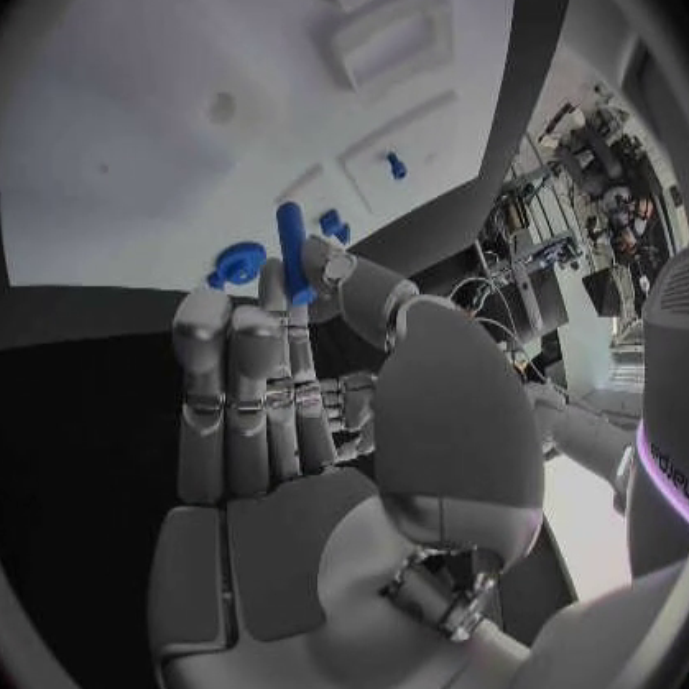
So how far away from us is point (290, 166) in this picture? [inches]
It's about 6.1 in away.
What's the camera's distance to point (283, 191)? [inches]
It's roughly 7.0 in from the lens.
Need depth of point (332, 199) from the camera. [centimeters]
21.5 cm, roughly.
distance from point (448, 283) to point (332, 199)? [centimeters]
That's roughly 131.1 cm.
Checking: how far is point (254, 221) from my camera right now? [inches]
I'd estimate 7.7 in.
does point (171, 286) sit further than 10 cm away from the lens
Yes
